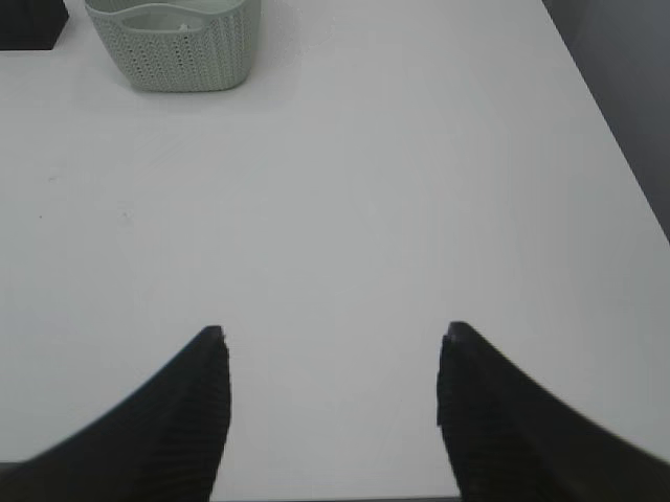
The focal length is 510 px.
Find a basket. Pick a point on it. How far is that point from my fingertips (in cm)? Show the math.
Where the fingertips would meet: at (332, 339), depth ~ 12.1 cm
Basket: at (180, 46), depth ~ 46.9 cm
Forward = object depth - fingertip depth = 46.9 - 12.1 = 34.8 cm
Right of the fingertips ~ -14.1 cm
Down from the fingertips ~ -19.3 cm
Straight-line distance = sqrt(forward**2 + right**2 + down**2) = sqrt(34.8**2 + (-14.1)**2 + (-19.3)**2) = 42.2 cm
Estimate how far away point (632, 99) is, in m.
0.587
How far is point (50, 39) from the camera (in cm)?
56.7
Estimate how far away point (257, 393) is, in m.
0.338
